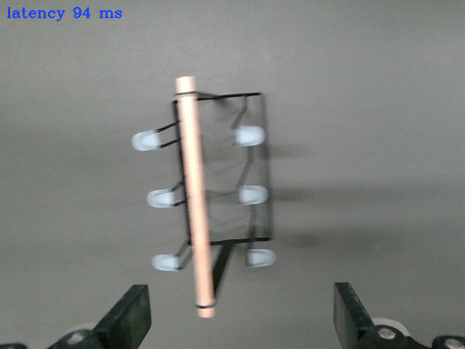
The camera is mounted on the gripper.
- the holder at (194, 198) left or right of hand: left
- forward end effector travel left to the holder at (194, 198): 15.2 cm
